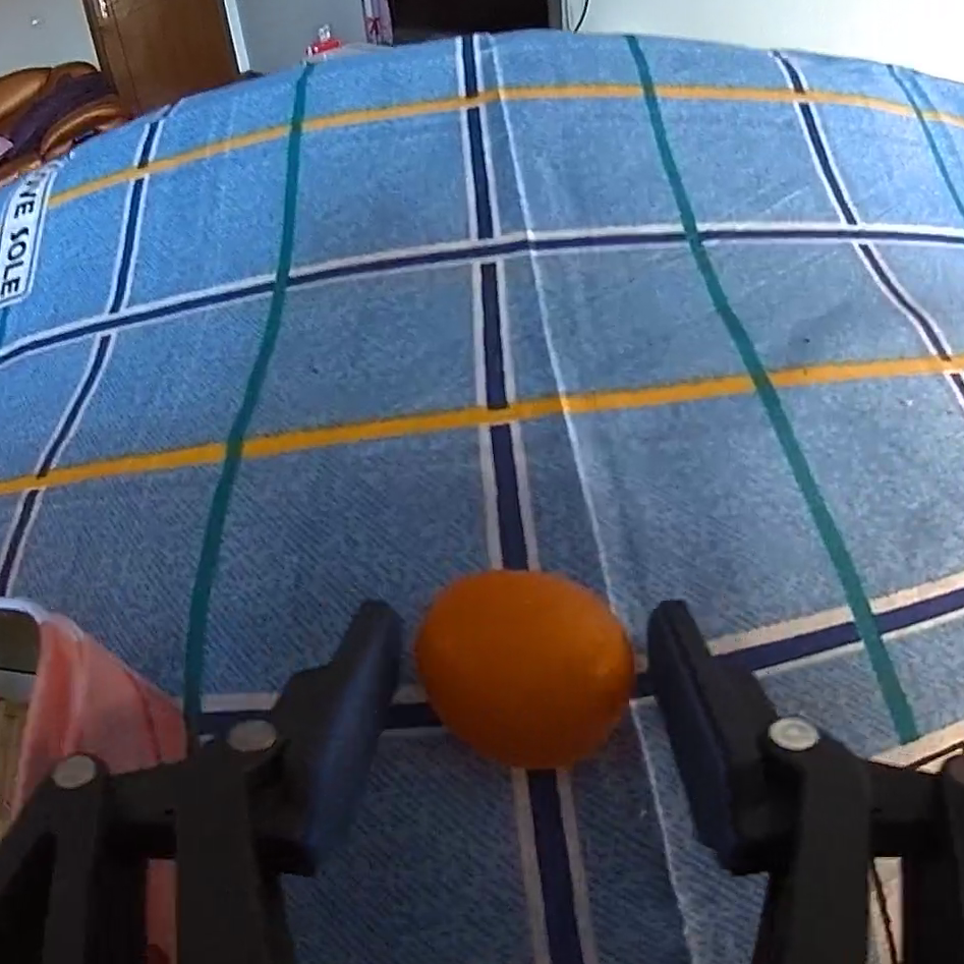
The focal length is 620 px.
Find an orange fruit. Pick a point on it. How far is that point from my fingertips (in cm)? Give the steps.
Where the fingertips would meet: pixel (520, 620), depth ≈ 13.1 cm
Orange fruit: pixel (525, 664), depth ≈ 9.3 cm
Forward = object depth - fingertip depth = 9.3 - 13.1 = -3.8 cm
Right of the fingertips ≈ 0.1 cm
Down from the fingertips ≈ -0.3 cm
Straight-line distance = √(forward² + right² + down²) = √((-3.8)² + 0.1² + (-0.3)²) = 3.8 cm
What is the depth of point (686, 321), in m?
0.194
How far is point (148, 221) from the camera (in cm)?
22.2
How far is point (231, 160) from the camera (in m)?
0.226
